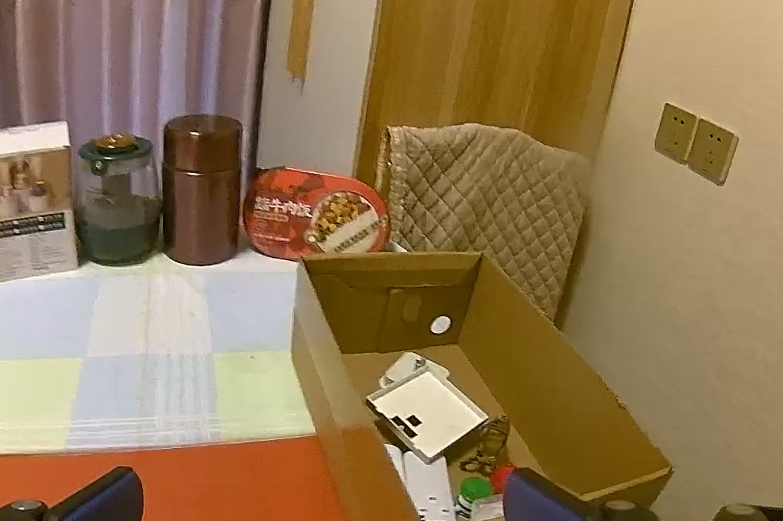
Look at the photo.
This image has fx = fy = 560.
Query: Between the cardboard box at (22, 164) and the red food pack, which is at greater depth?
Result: The red food pack
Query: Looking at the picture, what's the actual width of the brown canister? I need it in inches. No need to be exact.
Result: Roughly 4 inches
